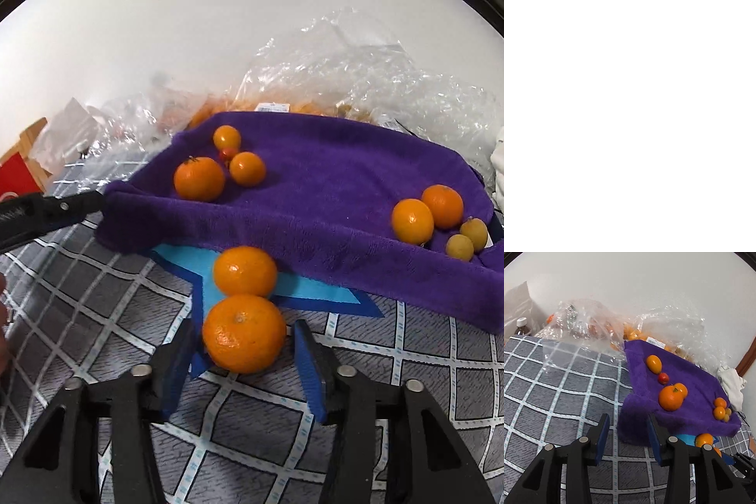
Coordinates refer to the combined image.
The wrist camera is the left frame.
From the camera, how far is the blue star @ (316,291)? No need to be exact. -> Around 14 centimetres
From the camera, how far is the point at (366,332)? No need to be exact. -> Around 12 centimetres
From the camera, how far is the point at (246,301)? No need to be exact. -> Around 11 centimetres
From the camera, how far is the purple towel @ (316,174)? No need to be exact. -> Around 21 centimetres
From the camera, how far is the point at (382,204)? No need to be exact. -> Around 18 centimetres
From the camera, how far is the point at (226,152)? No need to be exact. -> Around 22 centimetres
